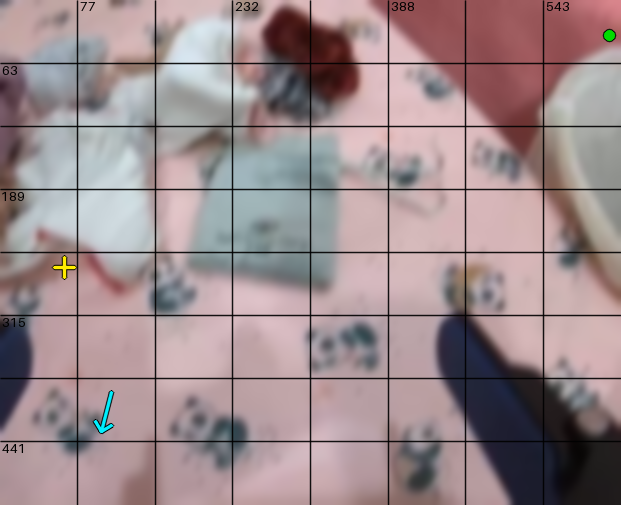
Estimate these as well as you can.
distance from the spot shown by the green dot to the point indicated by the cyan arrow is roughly 474 millimeters
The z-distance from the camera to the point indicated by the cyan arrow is 208 millimeters.
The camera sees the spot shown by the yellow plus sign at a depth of 251 millimeters.
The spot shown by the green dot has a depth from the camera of 352 millimeters.
